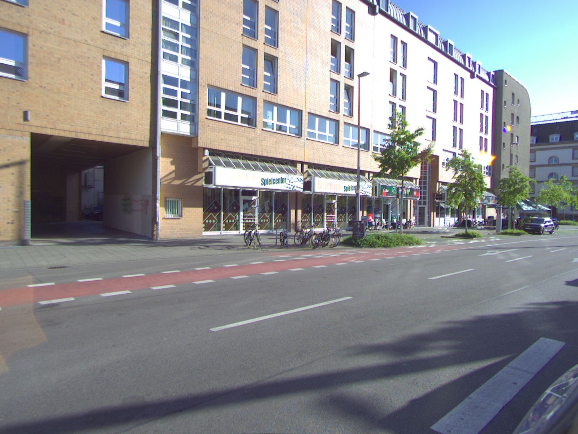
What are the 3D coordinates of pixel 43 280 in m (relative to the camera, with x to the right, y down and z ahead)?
(-5.61, 1.38, 7.89)

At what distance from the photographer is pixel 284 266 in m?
10.5

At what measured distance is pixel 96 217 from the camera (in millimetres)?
31565

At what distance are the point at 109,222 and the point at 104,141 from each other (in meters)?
7.24

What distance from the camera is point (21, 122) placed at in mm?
13304

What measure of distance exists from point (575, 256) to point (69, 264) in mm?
17699

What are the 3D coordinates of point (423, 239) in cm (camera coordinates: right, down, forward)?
(777, 128, 2133)

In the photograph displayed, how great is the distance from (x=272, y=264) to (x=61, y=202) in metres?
25.3

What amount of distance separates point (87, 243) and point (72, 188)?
1813 centimetres

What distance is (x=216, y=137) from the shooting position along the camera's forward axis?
19.3 metres

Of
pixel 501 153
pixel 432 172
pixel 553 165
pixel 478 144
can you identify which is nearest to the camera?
pixel 432 172

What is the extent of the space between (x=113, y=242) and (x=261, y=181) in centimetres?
881

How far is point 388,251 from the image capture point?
15581 mm

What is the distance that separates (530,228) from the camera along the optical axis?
3608 centimetres

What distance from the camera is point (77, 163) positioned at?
981 inches

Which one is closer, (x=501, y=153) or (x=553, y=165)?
(x=501, y=153)

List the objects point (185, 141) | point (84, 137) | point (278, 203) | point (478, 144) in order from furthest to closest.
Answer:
point (478, 144)
point (278, 203)
point (185, 141)
point (84, 137)

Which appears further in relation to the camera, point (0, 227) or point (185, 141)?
point (185, 141)

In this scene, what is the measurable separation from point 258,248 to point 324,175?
10.9 m

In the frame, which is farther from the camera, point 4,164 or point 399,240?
point 399,240

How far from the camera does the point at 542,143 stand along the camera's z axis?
74680mm

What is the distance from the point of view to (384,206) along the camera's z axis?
36.8m

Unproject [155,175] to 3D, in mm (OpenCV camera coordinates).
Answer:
(-6488, -1926, 17036)
